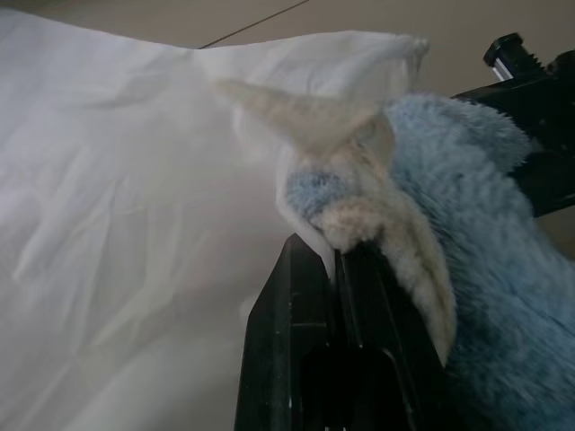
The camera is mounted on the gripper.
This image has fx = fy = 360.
From the lens, pixel [441, 137] is about 0.10 meters away.
The Euclidean distance from pixel [313, 206] to pixel [441, 137] measures 0.05 meters.
The z-distance from the camera to pixel [470, 285] is 0.08 meters.
Pixel [313, 206] sits 0.07 meters from the camera.
The photo places pixel [255, 312] at a depth of 0.06 meters.
Pixel [268, 294] is at a depth of 0.07 meters.
From the lens, pixel [541, 272] is about 0.08 meters away.
Measured from the camera, pixel [491, 287] is 0.08 meters away.
